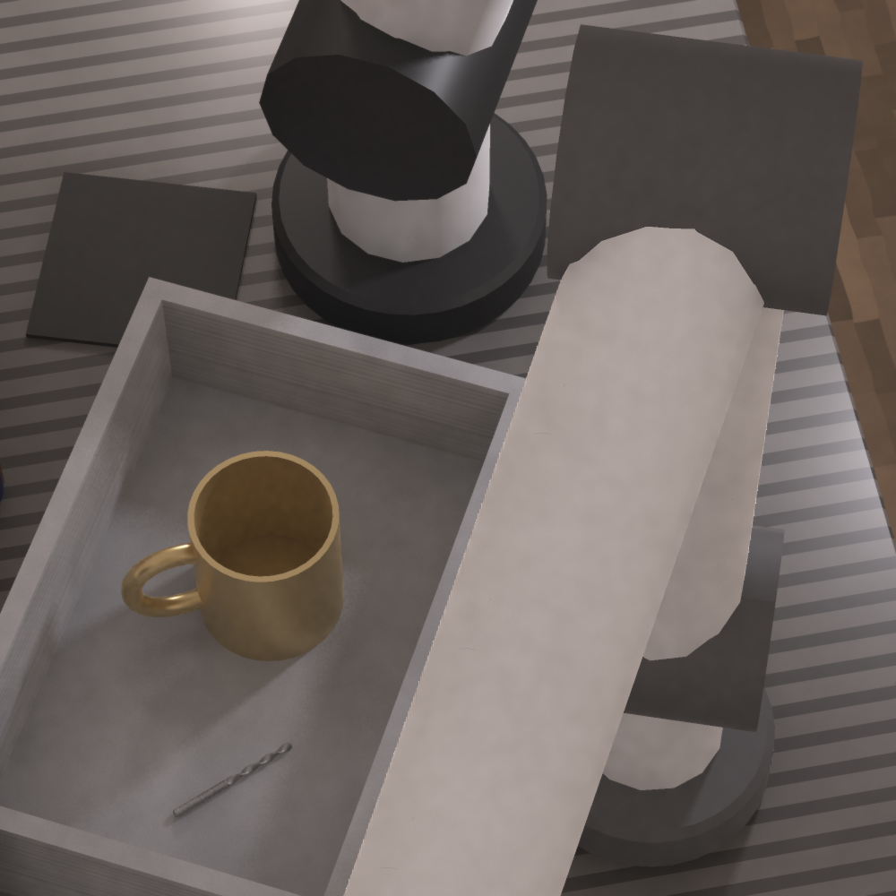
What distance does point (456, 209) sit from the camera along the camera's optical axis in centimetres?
172.1

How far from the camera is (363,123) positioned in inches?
63.86

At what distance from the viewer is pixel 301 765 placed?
163.5cm

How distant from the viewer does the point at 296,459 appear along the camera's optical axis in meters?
1.63

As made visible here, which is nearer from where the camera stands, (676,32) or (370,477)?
(370,477)

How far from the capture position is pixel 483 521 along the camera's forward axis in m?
1.16

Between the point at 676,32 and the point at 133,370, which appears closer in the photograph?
the point at 133,370

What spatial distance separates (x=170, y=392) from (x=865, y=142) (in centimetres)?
106.7

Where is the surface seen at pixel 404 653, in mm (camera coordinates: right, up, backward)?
(-21, -100, -1666)

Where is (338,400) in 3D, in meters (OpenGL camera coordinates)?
(-0.055, 0.023, -1.715)

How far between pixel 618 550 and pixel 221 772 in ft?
1.75

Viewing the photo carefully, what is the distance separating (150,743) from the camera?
1.64m

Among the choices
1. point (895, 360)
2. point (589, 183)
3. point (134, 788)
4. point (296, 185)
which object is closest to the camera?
point (589, 183)

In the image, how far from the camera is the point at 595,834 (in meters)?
1.59

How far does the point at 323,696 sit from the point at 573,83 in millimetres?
564

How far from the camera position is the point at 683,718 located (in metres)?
1.51

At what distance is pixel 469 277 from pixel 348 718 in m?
0.24
